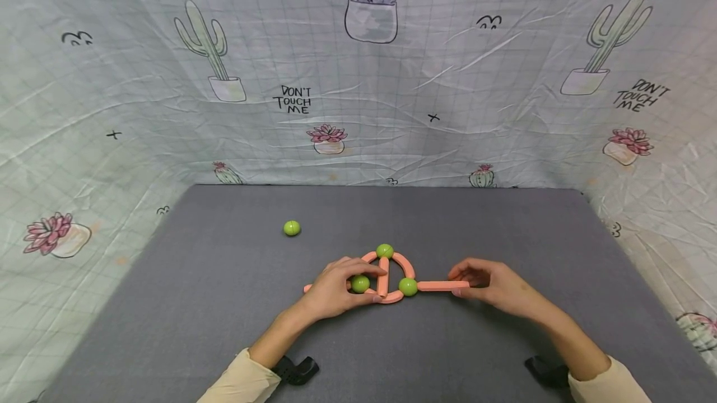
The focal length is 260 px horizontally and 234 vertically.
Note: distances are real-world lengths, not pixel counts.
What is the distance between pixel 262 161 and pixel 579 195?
0.788 metres

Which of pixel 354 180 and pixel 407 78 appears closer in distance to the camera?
pixel 407 78

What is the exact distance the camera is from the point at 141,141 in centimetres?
55.5

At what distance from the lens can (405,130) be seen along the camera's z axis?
0.543m

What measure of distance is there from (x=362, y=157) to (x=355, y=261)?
0.274 m

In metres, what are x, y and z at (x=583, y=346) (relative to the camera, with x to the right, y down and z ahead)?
(0.268, 0.190, 0.317)

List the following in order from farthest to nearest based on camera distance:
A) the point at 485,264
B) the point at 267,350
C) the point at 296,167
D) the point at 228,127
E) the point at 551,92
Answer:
1. the point at 296,167
2. the point at 228,127
3. the point at 551,92
4. the point at 485,264
5. the point at 267,350

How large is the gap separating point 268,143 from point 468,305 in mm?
536

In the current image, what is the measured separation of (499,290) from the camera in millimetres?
389

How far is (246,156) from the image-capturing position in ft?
2.026

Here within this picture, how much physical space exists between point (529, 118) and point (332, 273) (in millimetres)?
504

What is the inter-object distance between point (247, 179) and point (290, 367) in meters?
0.484

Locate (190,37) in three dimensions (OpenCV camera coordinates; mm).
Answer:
(-269, -290, 414)

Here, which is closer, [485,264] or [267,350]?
[267,350]

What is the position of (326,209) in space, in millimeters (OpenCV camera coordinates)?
(-86, 15, 641)

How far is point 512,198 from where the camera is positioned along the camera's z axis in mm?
655

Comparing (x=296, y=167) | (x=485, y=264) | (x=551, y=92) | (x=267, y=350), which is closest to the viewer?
(x=267, y=350)

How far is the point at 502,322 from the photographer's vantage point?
445mm

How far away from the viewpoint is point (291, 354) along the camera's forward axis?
42.2 cm

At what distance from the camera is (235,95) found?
48.4 cm

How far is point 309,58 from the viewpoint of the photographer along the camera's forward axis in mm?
433

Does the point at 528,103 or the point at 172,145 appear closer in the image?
the point at 528,103

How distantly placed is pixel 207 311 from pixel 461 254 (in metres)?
0.499
